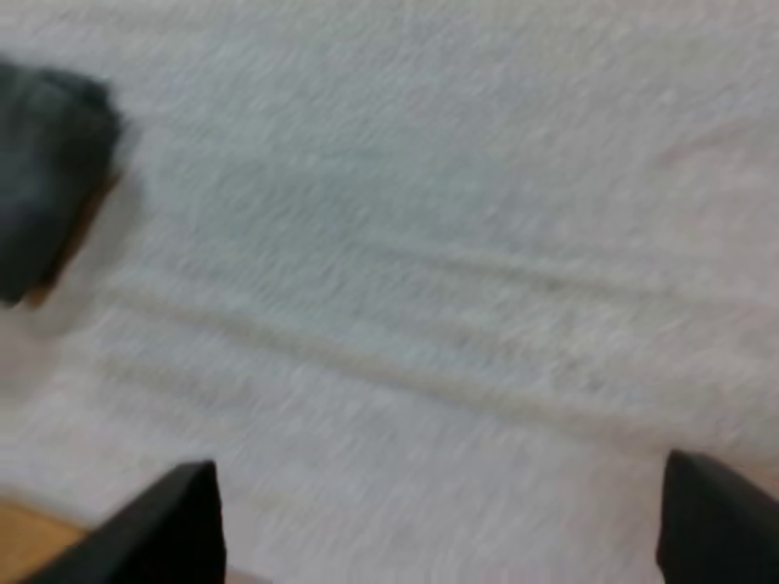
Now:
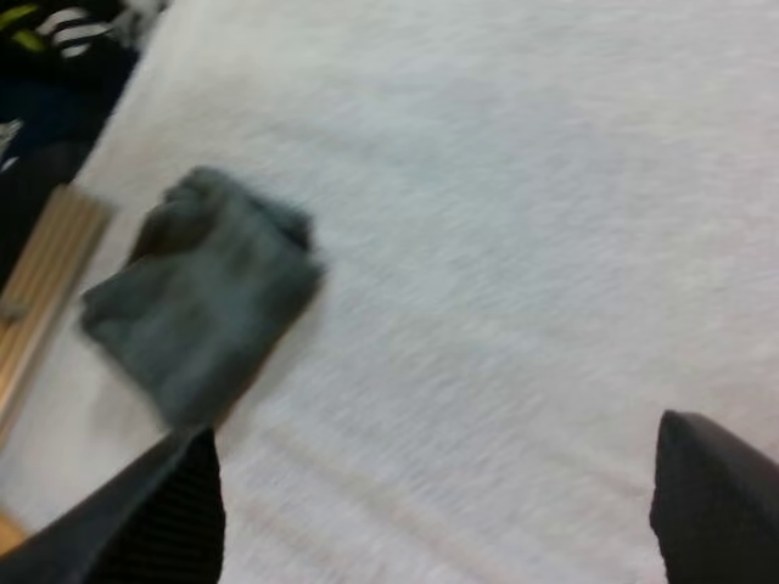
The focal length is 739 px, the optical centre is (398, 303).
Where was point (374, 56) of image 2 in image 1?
out of view
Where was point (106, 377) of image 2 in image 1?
out of view
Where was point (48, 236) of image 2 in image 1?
out of view
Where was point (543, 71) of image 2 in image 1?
out of view
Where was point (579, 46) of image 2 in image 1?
out of view
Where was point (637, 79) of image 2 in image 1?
out of view
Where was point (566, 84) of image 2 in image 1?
out of view
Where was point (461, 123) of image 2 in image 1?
out of view
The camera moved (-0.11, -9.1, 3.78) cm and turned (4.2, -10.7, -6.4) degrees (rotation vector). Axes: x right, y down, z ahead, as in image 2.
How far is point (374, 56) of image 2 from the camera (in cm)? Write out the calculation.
In image 1: out of view, so can't triangulate
Depth by eye ~ 51.2 cm
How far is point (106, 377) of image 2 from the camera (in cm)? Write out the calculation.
In image 1: out of view, so can't triangulate
Depth by eye ~ 59.1 cm
